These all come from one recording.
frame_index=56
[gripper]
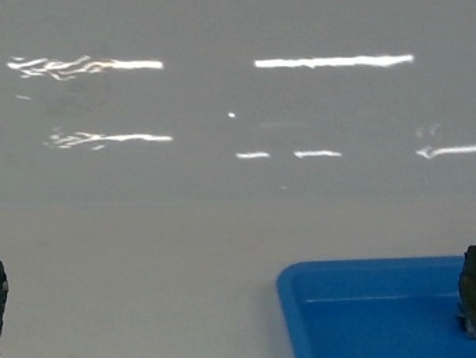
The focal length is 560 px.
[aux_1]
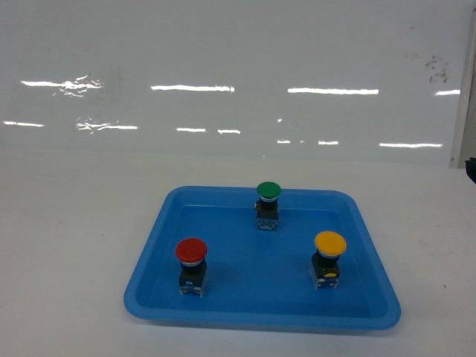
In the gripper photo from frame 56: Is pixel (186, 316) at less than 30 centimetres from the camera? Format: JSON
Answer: {"estimate": false}
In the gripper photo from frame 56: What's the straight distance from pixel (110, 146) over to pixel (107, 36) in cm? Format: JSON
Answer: {"estimate_cm": 13.4}
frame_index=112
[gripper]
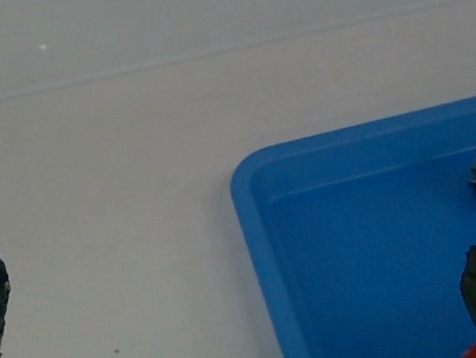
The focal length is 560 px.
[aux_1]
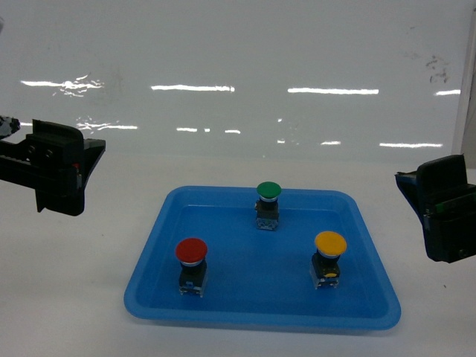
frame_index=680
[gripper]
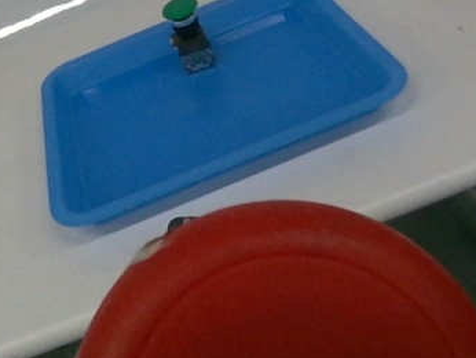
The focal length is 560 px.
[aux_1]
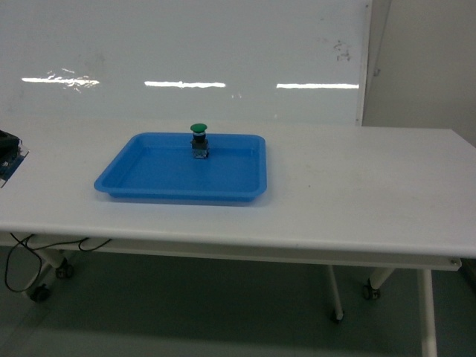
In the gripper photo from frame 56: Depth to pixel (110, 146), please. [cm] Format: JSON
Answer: {"estimate_cm": 67.3}
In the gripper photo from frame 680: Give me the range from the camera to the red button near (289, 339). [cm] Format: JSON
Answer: {"estimate_cm": 7.4}
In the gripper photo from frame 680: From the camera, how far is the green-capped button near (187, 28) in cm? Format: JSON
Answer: {"estimate_cm": 54.9}
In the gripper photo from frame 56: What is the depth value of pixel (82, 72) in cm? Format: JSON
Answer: {"estimate_cm": 65.2}
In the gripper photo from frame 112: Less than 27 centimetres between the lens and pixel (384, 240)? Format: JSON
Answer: {"estimate": false}
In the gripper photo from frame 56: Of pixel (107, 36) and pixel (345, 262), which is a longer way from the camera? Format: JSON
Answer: {"estimate": "pixel (107, 36)"}
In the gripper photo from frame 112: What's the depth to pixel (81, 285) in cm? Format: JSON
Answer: {"estimate_cm": 36.0}
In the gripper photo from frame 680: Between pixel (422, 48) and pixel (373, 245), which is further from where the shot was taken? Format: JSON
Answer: {"estimate": "pixel (422, 48)"}
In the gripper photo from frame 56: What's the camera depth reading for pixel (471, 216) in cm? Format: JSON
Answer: {"estimate_cm": 64.4}
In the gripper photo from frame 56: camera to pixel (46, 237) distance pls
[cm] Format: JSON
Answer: {"estimate_cm": 58.5}
